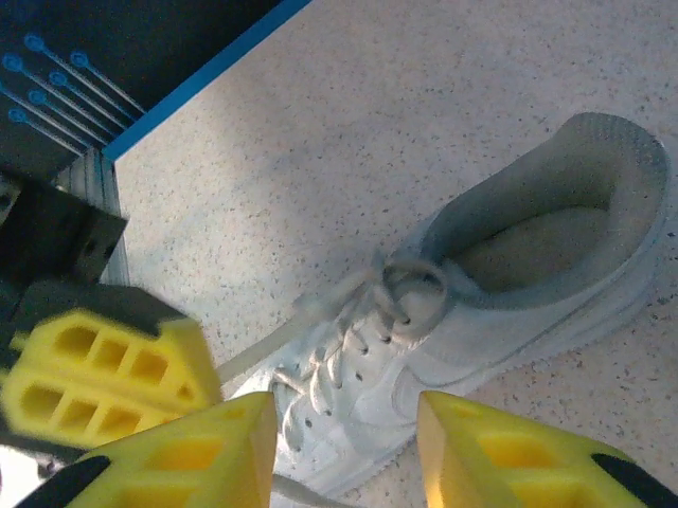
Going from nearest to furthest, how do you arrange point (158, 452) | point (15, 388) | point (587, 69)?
point (158, 452)
point (15, 388)
point (587, 69)

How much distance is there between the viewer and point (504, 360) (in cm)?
17.3

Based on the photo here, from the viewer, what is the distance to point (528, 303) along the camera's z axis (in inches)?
6.17

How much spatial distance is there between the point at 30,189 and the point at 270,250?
0.218 metres

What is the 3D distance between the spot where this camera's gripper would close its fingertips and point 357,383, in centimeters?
9.4

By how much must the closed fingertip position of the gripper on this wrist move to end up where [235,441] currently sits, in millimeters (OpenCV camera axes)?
(-19, -4, -25)

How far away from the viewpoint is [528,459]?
7.1 centimetres

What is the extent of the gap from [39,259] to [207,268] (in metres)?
0.231

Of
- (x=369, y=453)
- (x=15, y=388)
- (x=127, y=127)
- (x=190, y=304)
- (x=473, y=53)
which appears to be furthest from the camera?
(x=127, y=127)

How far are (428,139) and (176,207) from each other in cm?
26.8

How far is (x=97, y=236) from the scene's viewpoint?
169 millimetres

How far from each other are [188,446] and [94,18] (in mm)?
558

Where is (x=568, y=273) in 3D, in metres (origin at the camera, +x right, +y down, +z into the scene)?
(0.087, 0.006, 0.157)

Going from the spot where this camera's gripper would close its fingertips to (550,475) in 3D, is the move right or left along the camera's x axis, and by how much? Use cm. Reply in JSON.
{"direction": "right", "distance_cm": 2.8}

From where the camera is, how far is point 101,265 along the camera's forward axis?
174 mm

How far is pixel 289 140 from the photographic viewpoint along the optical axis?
0.397m

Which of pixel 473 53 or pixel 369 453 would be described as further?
pixel 473 53

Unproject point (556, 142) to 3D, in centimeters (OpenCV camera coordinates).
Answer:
(8.7, -4.7, 16.5)

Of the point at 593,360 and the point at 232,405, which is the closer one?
the point at 232,405

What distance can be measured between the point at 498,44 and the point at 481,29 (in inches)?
1.05

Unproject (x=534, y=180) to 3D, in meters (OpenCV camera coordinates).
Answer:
(0.085, -0.034, 0.180)

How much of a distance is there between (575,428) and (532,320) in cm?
9.8

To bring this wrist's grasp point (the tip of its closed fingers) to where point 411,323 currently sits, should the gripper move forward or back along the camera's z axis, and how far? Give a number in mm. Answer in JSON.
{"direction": "forward", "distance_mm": 69}

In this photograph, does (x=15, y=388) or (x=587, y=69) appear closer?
(x=15, y=388)

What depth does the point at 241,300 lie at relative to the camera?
346 mm

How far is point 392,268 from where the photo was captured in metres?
0.169

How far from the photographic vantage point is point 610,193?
0.507 ft
